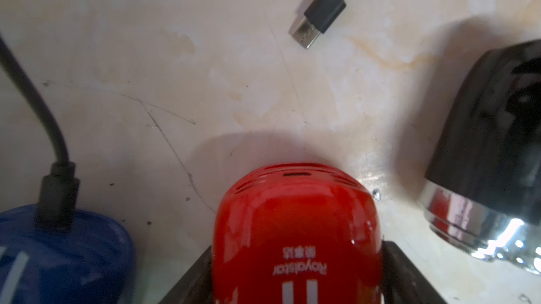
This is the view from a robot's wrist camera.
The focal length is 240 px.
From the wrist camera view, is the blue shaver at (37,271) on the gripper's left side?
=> yes
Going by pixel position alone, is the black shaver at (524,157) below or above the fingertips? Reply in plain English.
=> In the photo, the black shaver at (524,157) is above the fingertips.
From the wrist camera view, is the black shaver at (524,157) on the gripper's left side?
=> no
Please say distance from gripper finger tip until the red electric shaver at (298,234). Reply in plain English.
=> Straight-line range from the fingertips to the red electric shaver at (298,234): 35 millimetres.
